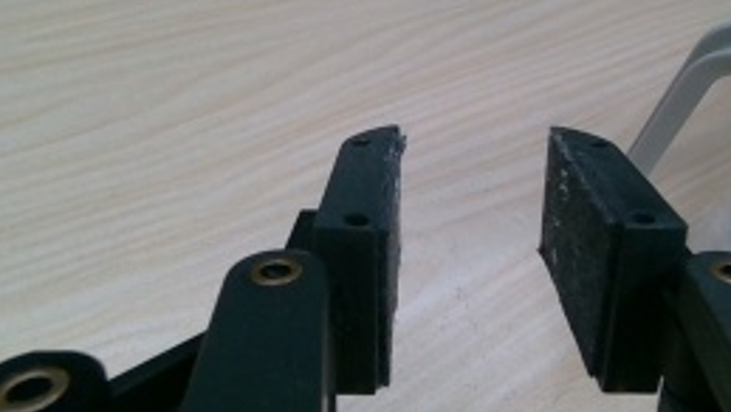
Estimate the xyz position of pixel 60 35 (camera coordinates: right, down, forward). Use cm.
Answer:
(-13.5, -7.7, 28.7)

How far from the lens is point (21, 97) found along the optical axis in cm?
25.8

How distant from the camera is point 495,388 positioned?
18.4 cm

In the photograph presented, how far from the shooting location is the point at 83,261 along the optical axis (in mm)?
209

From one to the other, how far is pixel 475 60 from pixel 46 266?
0.199 metres

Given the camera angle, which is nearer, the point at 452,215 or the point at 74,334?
the point at 74,334

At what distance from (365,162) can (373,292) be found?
2.6cm

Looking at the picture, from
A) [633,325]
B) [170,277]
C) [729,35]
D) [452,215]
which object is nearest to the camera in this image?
[633,325]

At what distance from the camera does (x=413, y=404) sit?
0.592ft

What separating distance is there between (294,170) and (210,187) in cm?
3.1

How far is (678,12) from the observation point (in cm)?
33.9

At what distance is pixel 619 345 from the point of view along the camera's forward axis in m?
0.083

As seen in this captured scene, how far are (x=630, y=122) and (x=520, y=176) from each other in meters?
0.070

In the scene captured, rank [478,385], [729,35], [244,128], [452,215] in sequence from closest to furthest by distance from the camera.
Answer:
[729,35]
[478,385]
[452,215]
[244,128]

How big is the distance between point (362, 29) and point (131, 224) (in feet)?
0.490

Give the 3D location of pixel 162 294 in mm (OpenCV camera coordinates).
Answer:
(-63, 28, 201)

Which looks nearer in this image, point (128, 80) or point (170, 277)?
point (170, 277)

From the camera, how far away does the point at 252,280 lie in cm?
7.6

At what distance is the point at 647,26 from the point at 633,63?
1.70 inches

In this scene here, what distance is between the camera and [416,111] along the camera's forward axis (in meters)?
0.266

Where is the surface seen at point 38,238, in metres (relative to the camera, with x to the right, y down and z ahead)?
(-0.106, 0.010, 0.214)

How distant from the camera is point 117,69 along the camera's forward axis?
0.897 feet

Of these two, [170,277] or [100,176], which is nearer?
[170,277]
